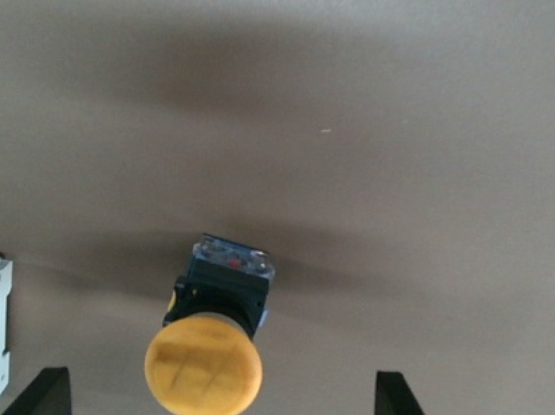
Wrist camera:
What left/right and up/down correction puts the yellow button at x=205, y=371 dead ahead of the jaws (inches)? 0.3 left, 0.1 up
